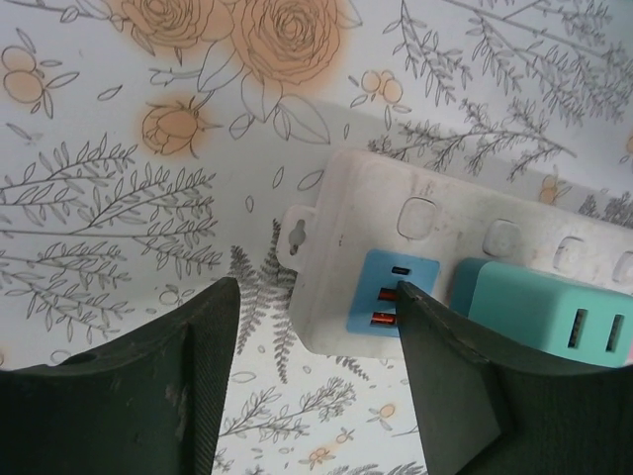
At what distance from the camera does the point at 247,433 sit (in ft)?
0.60

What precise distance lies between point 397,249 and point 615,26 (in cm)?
16.1

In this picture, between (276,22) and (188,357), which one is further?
(276,22)

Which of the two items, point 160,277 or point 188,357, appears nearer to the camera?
point 188,357

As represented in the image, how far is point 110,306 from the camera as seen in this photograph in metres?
0.15

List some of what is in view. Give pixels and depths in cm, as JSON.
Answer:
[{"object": "blue USB panel", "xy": [391, 287], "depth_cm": 14.8}, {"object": "teal plug", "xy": [539, 312], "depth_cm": 11.7}]

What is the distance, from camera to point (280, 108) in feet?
0.48

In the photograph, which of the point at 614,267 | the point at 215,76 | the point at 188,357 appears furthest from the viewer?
the point at 614,267

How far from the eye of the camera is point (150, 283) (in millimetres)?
151

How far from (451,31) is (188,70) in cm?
10.8

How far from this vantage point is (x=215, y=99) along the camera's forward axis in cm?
14.0

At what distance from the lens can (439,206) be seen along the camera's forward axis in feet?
0.48

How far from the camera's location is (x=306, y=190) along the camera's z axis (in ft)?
0.52

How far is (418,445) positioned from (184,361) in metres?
0.18

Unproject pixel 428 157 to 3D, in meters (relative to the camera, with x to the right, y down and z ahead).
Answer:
(0.052, -0.036, 0.173)

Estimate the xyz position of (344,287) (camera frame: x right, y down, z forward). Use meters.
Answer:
(0.012, 0.018, 0.142)

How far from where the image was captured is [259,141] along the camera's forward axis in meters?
0.15

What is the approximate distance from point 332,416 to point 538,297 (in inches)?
4.80
